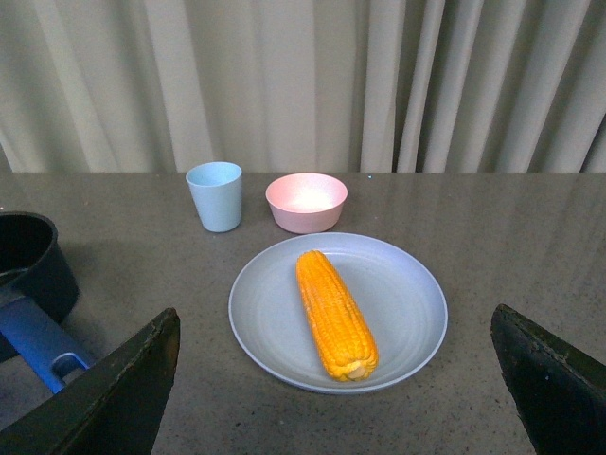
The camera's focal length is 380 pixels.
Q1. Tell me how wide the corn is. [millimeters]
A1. 49 millimetres

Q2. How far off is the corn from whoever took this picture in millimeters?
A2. 359 millimetres

